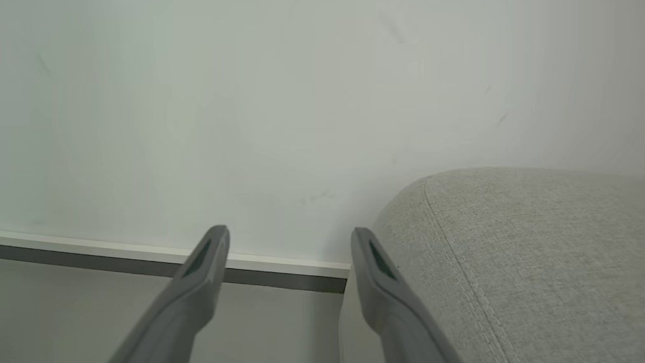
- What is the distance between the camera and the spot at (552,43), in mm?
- 377 millimetres
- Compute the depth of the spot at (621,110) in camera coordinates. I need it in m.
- 0.416 metres
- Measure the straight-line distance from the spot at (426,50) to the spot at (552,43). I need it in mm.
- 141 millimetres
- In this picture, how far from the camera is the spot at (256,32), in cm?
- 36.3 centimetres
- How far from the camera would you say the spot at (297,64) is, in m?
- 0.381 metres
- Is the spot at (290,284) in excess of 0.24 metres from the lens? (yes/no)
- Yes
